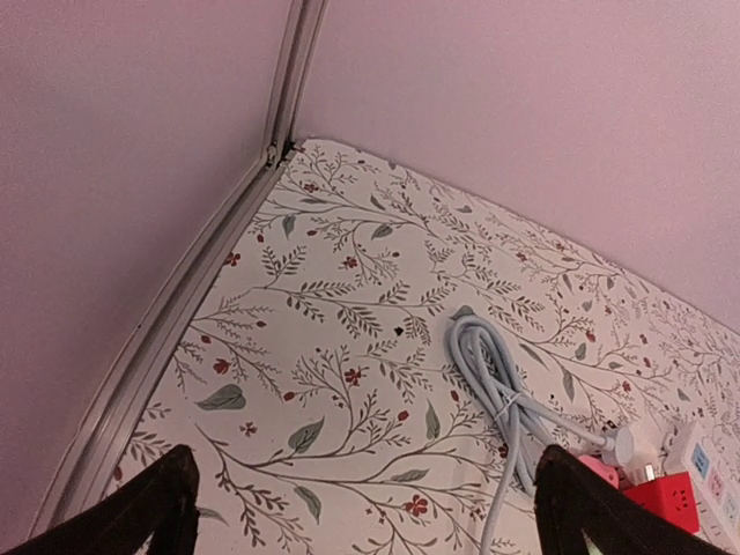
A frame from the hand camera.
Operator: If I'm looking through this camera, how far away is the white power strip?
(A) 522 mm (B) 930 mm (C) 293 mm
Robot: C
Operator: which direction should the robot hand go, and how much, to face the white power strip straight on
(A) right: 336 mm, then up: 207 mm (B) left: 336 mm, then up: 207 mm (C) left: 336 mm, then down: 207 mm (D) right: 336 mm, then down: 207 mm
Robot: D
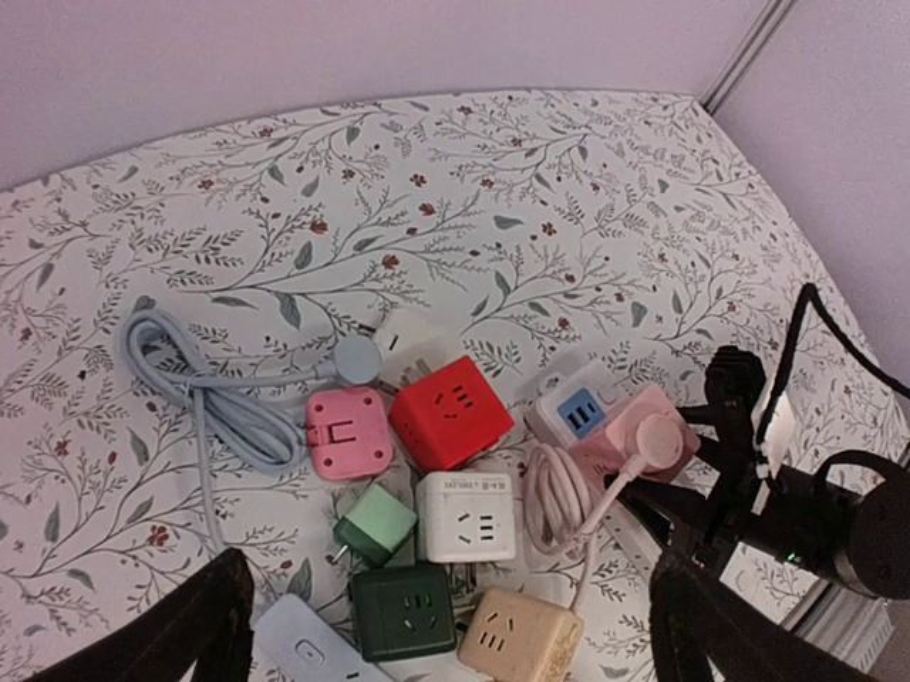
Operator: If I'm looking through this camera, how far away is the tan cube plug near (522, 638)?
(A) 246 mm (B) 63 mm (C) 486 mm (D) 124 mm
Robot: A
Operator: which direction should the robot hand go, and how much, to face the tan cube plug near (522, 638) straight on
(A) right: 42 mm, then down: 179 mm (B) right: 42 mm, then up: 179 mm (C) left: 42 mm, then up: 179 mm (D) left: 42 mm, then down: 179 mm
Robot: A
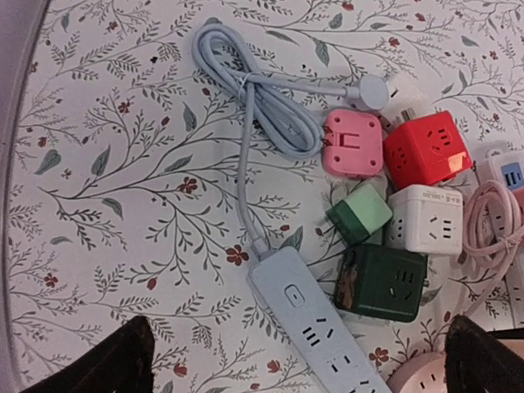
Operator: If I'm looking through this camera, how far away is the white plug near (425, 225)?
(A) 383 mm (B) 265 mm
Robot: B
